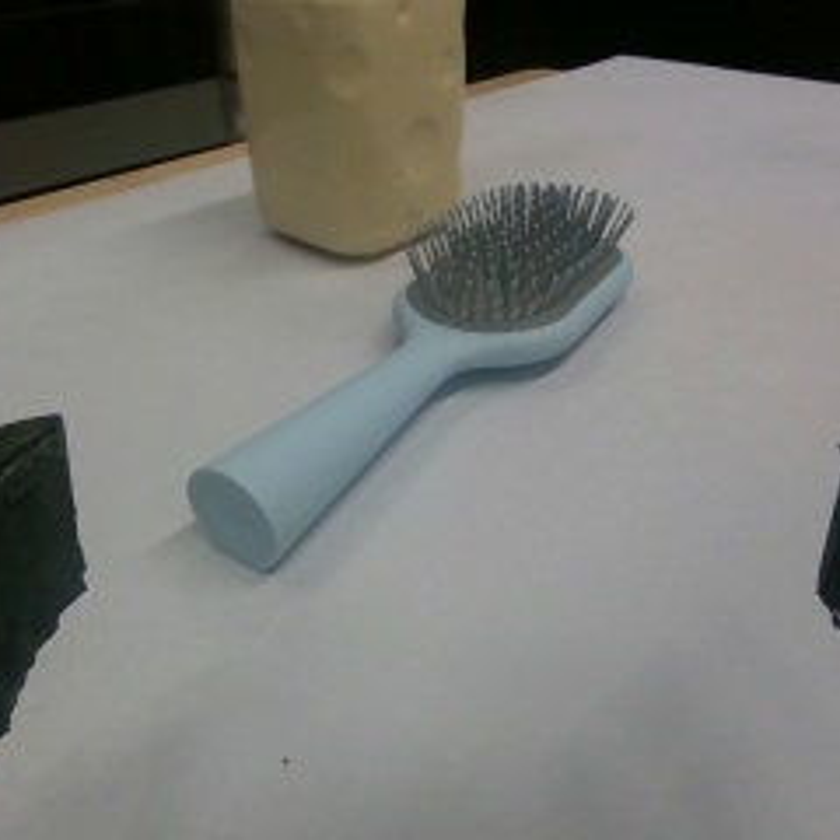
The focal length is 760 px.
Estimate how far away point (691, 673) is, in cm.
16.8
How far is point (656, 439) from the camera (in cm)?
23.7
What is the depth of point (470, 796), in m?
0.148
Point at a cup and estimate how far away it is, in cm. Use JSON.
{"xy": [348, 113], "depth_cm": 31.1}
